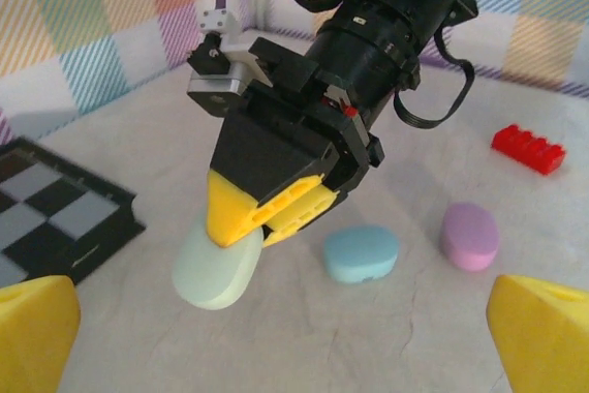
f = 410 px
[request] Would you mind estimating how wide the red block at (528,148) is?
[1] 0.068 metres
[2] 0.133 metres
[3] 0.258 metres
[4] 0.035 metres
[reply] [4] 0.035 metres
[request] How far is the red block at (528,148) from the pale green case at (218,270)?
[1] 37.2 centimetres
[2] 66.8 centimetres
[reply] [1] 37.2 centimetres
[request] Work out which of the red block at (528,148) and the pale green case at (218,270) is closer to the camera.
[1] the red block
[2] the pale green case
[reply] [2] the pale green case
